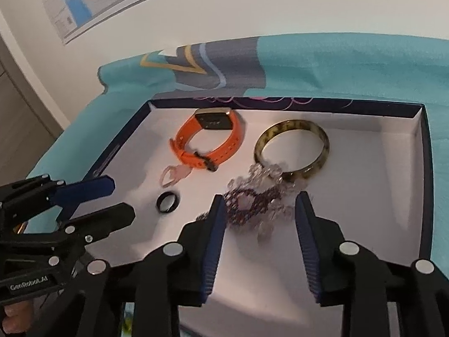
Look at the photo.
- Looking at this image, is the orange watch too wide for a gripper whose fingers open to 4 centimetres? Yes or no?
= yes
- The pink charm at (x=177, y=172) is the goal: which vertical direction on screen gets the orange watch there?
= down
